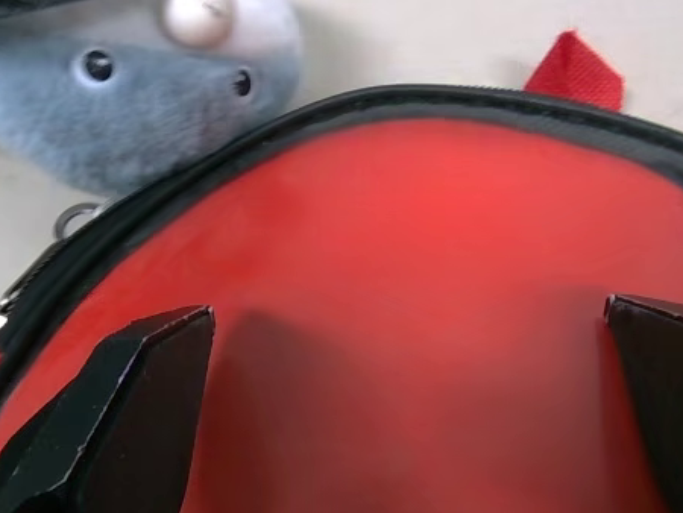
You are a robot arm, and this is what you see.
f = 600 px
As for the grey-white plush toy at (122, 88) and pixel (431, 40), the farther away is pixel (431, 40).
The zip at (28, 278) and the grey-white plush toy at (122, 88) are 0.045 meters apart.
Weighing the zip at (28, 278) against pixel (110, 343) for camera distance, the nearer is pixel (110, 343).
Given pixel (679, 96) and pixel (422, 264), the farther one from the lens is pixel (679, 96).
As far as I can tell, pixel (597, 336) is 0.101 meters from the camera.
